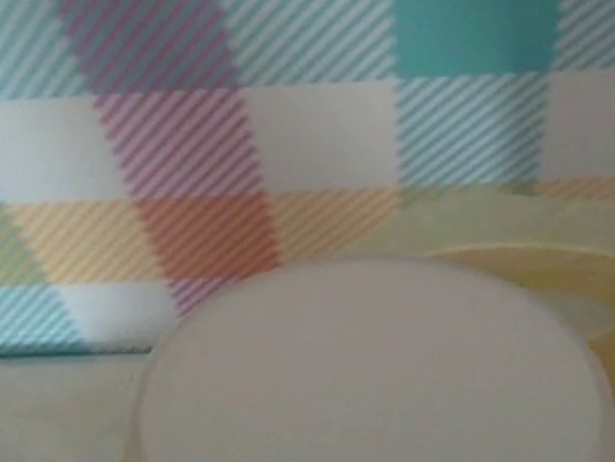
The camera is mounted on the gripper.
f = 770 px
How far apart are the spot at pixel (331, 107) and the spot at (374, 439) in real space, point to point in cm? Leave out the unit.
39.3
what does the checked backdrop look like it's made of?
It looks like printed fabric or a plastic-coated cloth, but it's hard to say which.
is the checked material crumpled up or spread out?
It's spread out fairly flat, with no heavy crumpling.
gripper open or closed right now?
Can't tell, no fingers clearly visible
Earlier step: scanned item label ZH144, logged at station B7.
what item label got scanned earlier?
ZH144
